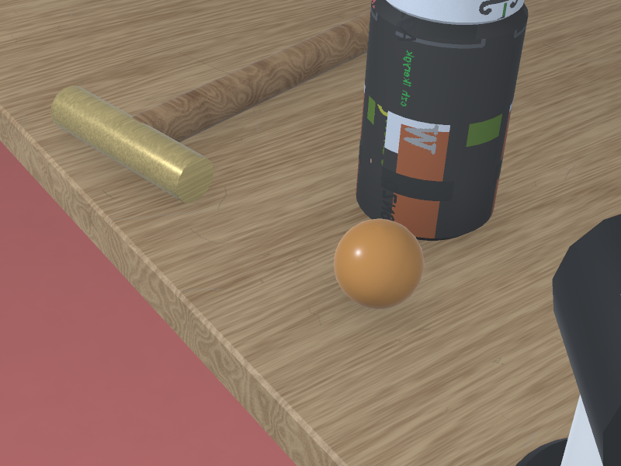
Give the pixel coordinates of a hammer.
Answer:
(200, 110)

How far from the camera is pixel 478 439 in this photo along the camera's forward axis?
0.437 metres

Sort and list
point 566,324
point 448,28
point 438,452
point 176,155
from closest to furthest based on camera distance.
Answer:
point 566,324 → point 438,452 → point 448,28 → point 176,155

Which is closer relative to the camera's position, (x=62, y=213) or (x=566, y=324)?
(x=566, y=324)

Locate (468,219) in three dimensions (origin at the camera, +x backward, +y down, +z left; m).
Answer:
(-0.540, -0.007, -0.082)

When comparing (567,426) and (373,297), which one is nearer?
(567,426)

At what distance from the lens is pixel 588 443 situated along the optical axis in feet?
1.087

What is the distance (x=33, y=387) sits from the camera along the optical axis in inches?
67.26

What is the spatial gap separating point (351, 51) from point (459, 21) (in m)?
0.226

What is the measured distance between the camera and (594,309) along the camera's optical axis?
311 millimetres

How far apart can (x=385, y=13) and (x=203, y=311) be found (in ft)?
0.540

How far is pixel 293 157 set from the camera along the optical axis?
610 mm

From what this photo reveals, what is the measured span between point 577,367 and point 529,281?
0.209 m

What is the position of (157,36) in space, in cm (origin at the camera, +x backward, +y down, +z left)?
(-73.1, -13.8, 10.7)

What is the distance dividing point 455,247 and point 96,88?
0.263 metres

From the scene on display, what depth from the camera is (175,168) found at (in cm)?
55.4

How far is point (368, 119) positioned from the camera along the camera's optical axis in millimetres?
528

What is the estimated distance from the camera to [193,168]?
0.557 meters
